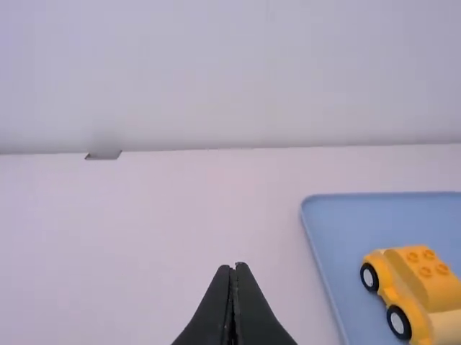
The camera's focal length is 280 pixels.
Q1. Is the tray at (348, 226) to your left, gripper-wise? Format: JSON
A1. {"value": false}

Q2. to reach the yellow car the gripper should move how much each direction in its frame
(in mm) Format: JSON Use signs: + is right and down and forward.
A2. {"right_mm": 155, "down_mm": 113, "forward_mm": 99}

